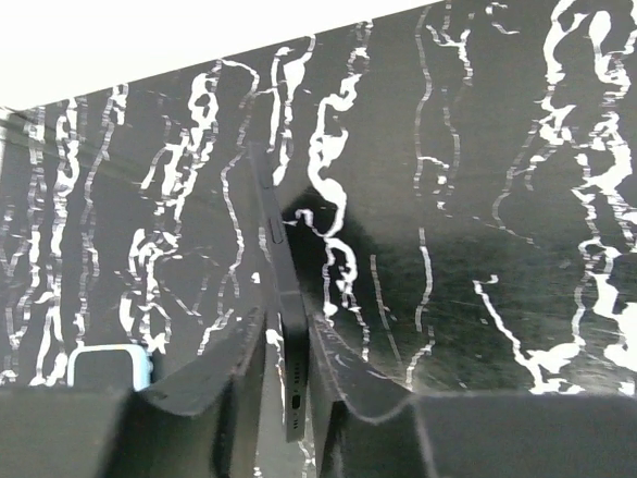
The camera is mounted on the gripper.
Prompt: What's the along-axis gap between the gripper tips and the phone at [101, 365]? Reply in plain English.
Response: Approximately 7 cm.

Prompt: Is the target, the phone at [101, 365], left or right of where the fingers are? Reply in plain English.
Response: Pretty sure it's left.

